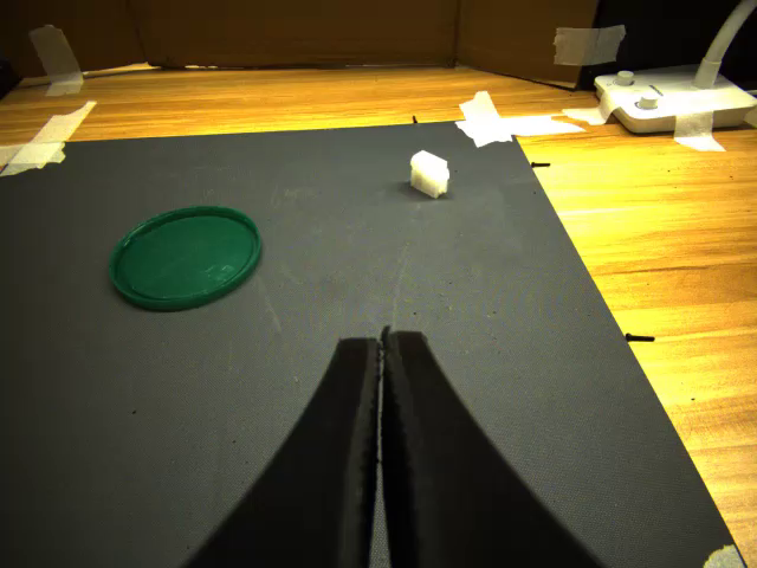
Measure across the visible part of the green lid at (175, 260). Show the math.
Physical size ≈ 7.7 cm
Edges: (110, 277), (259, 239)
Size in the image = √((259 - 110)² + (277 - 239)²) = 154 px
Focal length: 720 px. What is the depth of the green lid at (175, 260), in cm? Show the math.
Distance = focal length · physical size / size in the image = 720 · 7.7 / 154 = 36.0 cm
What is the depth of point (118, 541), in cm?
26.3
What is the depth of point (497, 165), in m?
0.431
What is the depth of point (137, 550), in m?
0.260
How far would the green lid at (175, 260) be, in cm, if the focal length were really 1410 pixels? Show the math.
Distance = focal length · physical size / size in the image = 1410 · 7.7 / 154 = 70.5 cm
